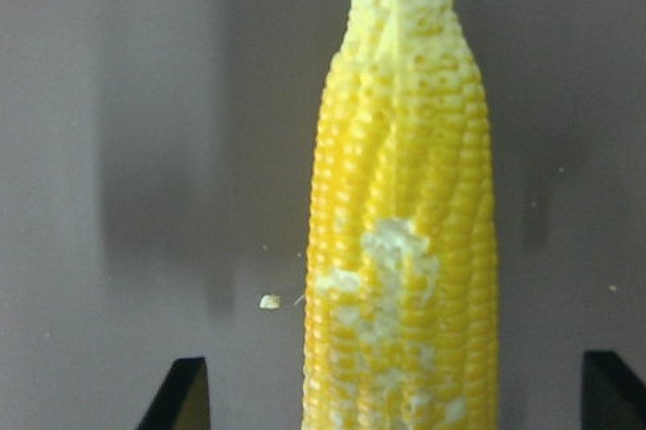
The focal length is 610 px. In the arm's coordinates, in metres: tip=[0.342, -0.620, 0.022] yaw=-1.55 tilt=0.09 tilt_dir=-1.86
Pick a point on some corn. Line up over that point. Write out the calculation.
Corn: at (401, 261)
Going straight down, the gripper lands at: (390, 368)
Error right in the image: about 0.000 m
Error up in the image: about 0.034 m
Image right, in the arm's axes = (cos(yaw), sin(yaw)) = (cos(-1.55), sin(-1.55)) = (0.021, -1.000)
Image up, in the arm's axes = (-sin(yaw), cos(yaw)) = (1.000, 0.021)
Move = error right * image right + error up * image up = 0.000 * (0.021, -1.000) + 0.034 * (1.000, 0.021) = (0.034, 0.001) m
New position = tip + move = (0.342, -0.620) + (0.034, 0.001) = (0.376, -0.619) m
Distance to move = sqrt(0.034^2 + 0.001^2) = 0.034 m
Lined up before the move (within 0.02 m)? 0.034 >= 0.02, so no
